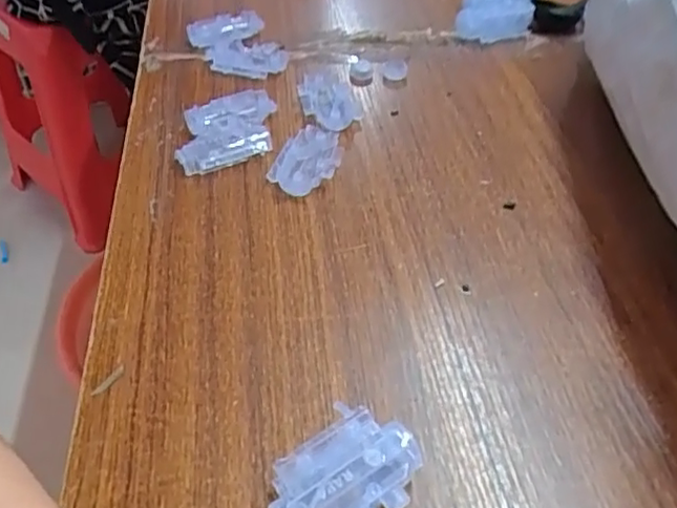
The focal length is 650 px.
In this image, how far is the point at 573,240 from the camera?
0.422m

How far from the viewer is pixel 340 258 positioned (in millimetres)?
405

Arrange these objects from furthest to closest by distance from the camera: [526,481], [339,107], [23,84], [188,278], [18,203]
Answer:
[18,203]
[23,84]
[339,107]
[188,278]
[526,481]

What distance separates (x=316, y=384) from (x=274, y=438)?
3.7 centimetres

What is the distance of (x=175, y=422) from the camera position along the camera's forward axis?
32.1 cm

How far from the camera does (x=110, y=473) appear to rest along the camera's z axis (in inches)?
11.87

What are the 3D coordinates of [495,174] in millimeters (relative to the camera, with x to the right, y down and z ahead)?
(110, -56, 465)

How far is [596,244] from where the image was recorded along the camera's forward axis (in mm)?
422

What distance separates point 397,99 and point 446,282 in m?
0.199

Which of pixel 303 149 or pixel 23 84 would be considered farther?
pixel 23 84

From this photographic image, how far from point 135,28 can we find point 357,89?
2.030 ft

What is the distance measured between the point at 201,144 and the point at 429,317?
0.692 ft

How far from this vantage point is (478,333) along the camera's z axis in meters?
0.366

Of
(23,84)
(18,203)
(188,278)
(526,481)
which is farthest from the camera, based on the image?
(18,203)

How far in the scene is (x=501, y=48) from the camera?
1.928ft

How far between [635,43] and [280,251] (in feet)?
0.817

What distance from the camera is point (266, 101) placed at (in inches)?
19.93

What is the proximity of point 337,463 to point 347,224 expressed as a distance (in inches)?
7.16

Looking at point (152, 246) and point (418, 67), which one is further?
point (418, 67)

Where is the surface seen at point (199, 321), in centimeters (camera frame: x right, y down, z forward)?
(-7.9, 3.9, 36.6)

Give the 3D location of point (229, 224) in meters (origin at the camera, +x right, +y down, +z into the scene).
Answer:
(-0.071, -0.020, 0.419)

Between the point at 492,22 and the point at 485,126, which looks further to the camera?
the point at 492,22

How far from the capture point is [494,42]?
23.06 inches
